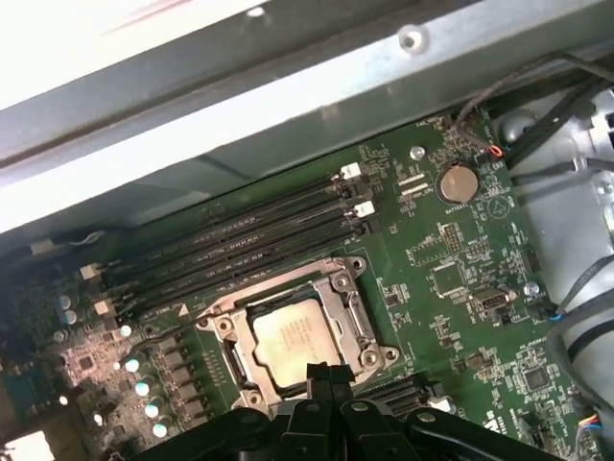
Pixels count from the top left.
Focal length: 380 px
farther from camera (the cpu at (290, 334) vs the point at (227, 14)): the cpu at (290, 334)
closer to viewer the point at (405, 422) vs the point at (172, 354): the point at (405, 422)
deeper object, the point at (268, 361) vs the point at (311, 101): the point at (268, 361)
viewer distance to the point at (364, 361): 21.5 cm
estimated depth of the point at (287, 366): 21.5 cm
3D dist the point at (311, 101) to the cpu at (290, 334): 16.9 cm
